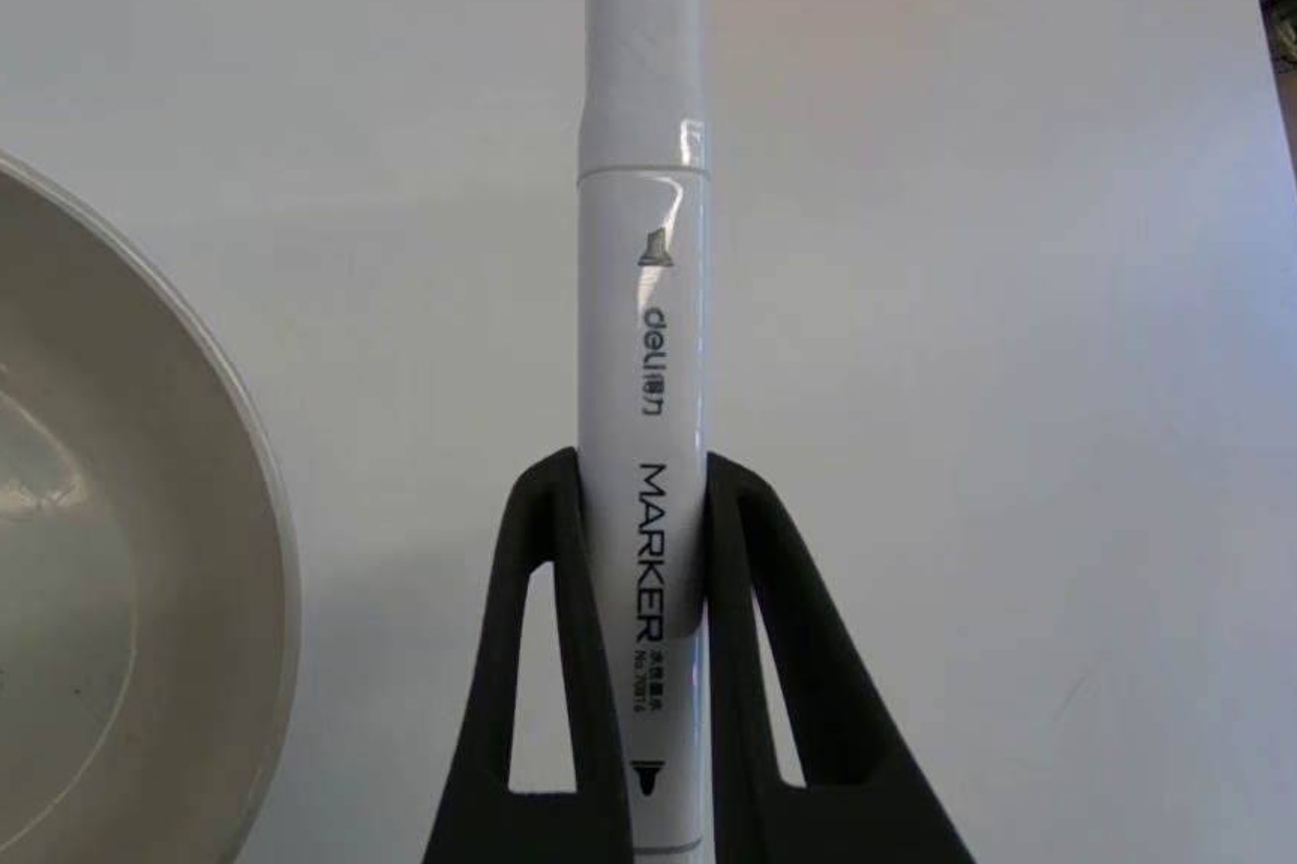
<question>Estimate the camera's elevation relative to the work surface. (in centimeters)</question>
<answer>17.8 centimeters.</answer>
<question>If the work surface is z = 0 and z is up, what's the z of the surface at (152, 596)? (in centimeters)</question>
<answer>1.6 centimeters.</answer>
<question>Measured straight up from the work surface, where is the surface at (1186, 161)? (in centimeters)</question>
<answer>0.0 centimeters.</answer>
